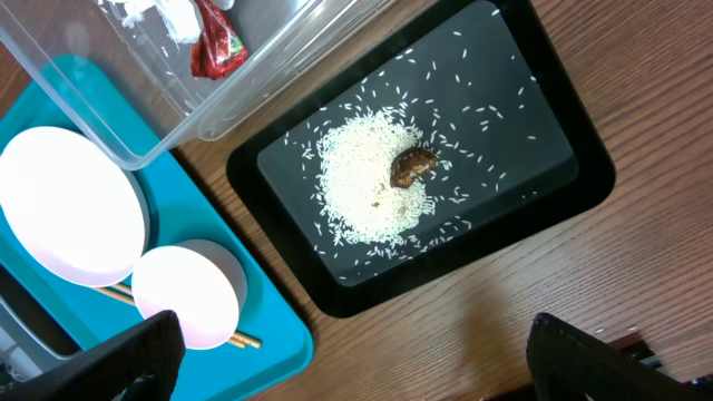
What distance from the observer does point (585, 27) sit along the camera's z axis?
0.27m

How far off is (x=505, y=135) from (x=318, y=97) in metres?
0.16

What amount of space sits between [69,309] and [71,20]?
35.7cm

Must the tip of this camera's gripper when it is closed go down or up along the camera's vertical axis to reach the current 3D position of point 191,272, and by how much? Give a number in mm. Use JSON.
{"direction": "down", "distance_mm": 37}

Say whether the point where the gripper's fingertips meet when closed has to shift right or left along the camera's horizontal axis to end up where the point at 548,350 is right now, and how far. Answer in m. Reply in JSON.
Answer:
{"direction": "right", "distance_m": 0.047}

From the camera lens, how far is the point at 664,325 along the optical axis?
1.060 ft

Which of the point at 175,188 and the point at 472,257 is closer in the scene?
the point at 472,257

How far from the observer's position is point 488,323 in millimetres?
358

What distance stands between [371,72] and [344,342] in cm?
28.4

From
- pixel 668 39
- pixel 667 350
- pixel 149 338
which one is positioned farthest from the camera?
pixel 667 350

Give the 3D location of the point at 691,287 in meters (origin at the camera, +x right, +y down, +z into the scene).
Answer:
(0.291, 0.076, 0.308)

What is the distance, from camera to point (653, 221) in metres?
0.30

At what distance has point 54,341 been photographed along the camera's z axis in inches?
18.30

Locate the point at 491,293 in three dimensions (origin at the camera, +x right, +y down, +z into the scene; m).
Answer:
(0.133, 0.091, 0.347)

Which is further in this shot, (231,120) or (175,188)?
(175,188)

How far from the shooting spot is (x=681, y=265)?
0.30 meters

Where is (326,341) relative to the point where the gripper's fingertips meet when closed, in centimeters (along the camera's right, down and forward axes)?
(-2.9, 12.5, 31.1)

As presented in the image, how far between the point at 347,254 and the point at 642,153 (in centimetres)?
26.5

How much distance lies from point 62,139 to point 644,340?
1.989 ft

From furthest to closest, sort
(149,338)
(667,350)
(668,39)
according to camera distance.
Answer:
(667,350)
(668,39)
(149,338)

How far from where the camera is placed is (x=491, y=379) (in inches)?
14.74

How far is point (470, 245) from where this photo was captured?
0.33 m

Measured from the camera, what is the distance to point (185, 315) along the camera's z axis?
0.38 m

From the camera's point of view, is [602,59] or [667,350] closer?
[602,59]

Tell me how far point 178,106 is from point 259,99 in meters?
0.09

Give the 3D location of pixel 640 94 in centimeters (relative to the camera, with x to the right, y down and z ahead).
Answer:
(21.8, -8.0, 27.2)

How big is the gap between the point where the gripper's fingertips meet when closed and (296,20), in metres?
0.19
